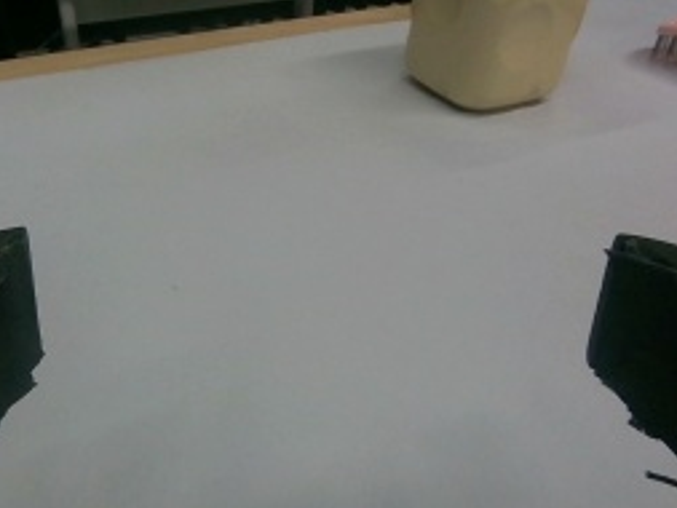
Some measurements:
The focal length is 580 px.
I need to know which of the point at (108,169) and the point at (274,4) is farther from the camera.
the point at (274,4)
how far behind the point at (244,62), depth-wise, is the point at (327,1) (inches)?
roughly 68.7 in
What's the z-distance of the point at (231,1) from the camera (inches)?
roughly 69.9 in
